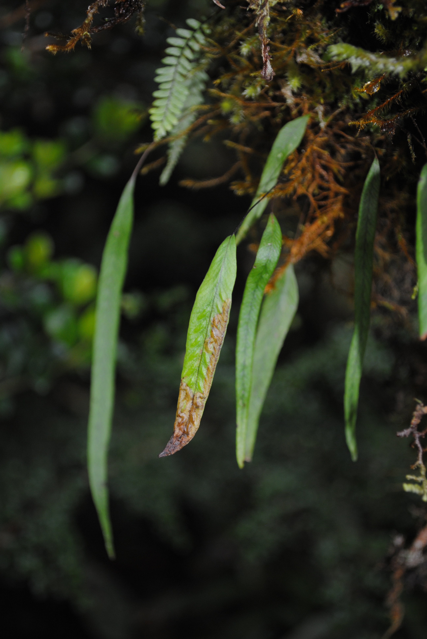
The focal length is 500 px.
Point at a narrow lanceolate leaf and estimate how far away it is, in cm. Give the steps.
Pixel: (106, 357)
Edges: (110, 555), (135, 172)
Apparent size = √((135 - 110)² + (555 - 172)²) = 384 px
Physical size ≈ 8.3 cm
Distance from the camera = focal length × physical size / apparent size = 500 × 8.3 / 384 = 10.8 cm
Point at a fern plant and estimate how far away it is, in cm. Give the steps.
Pixel: (179, 91)
Edges: (161, 184), (191, 18)
Apparent size = √((191 - 161)² + (184 - 18)²) = 169 px
Physical size ≈ 3.4 cm
Distance from the camera = focal length × physical size / apparent size = 500 × 3.4 / 169 = 10.1 cm
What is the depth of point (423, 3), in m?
0.077
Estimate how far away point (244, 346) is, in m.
0.085
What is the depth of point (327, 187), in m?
0.113
